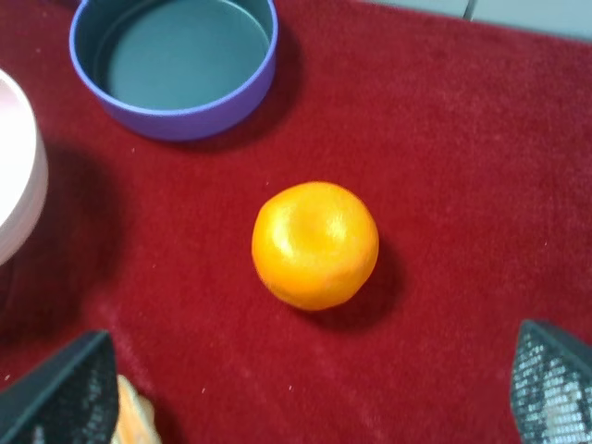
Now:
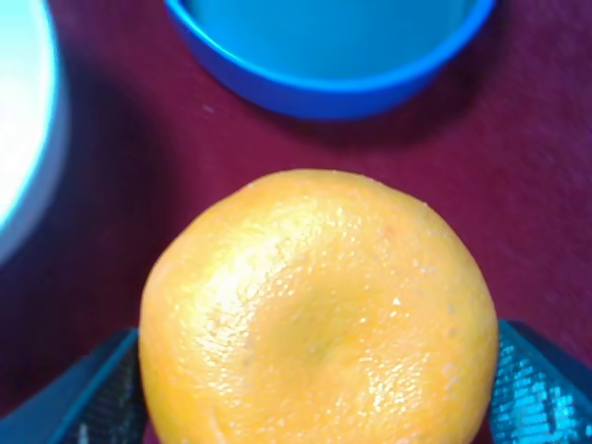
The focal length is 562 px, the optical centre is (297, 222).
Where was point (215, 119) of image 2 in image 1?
[139, 155]
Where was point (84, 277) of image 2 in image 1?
[77, 260]
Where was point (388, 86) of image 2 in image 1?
[225, 103]
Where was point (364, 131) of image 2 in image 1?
[230, 139]
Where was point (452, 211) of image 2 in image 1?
[294, 169]
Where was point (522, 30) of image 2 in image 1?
[313, 62]
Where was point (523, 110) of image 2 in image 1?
[323, 104]
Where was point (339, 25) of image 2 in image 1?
[202, 86]
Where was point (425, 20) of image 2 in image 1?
[252, 70]
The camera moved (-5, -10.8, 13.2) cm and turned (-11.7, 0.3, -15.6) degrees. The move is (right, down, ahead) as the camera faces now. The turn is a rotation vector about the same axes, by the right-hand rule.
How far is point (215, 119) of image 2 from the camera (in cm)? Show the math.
Same point in image 1: (139, 155)
Lens distortion: small
Without the rotation = (139, 155) rotated by (11.7, -0.3, 15.6) degrees = (168, -9)
Shift in y = -9 - 119 = -128 px
Pixels from centre = -9 - 222 = -231 px
Depth = (focal length · move down - pixels from centre · move ahead) / shift = (562 · (-10.8) - (-231) · 13.2) / (-128) = (-6069.6 - (-3049.2)) / (-128) = -3020.4 / (-128) = 23.6 cm
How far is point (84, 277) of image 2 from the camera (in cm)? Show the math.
Same point in image 1: (77, 260)
Lens distortion: small
Without the rotation = (77, 260) rotated by (11.7, -0.3, 15.6) degrees = (83, 83)
Shift in y = 83 - 277 = -194 px
Pixels from centre = 83 - 222 = -139 px
Depth = (focal length · move down - pixels from centre · move ahead) / shift = (562 · (-10.8) - (-139) · 13.2) / (-194) = (-6069.6 - (-1834.8)) / (-194) = -4234.8 / (-194) = 21.8 cm
